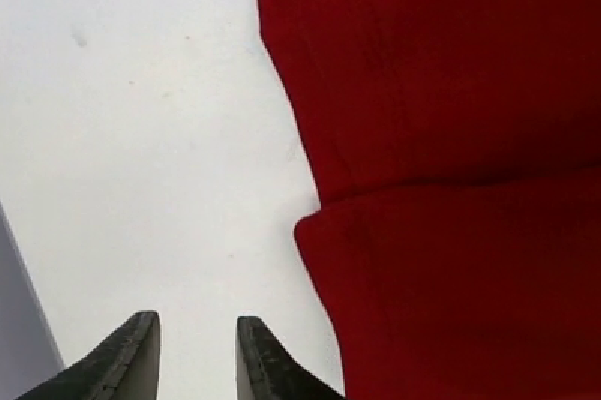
[INFO] the red cloth at [489, 50] approach depth from the jaw tips: 8 cm
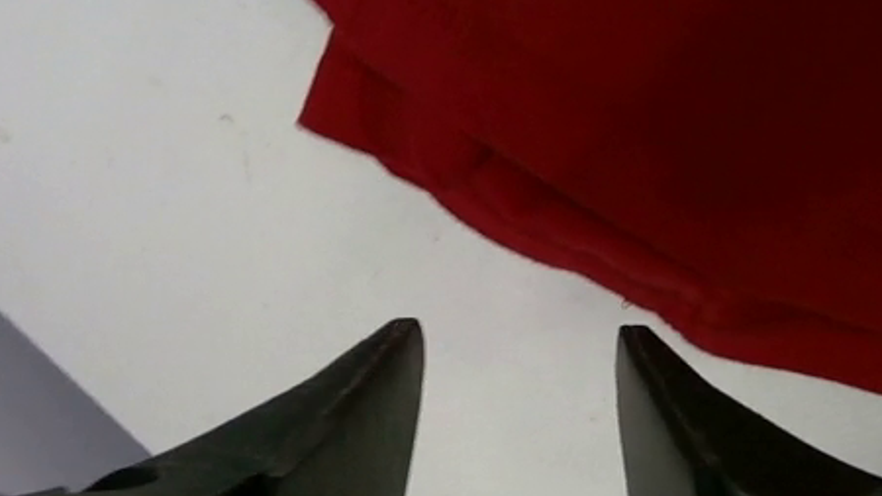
[INFO] the red cloth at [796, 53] approach depth from the jaw tips: 5 cm
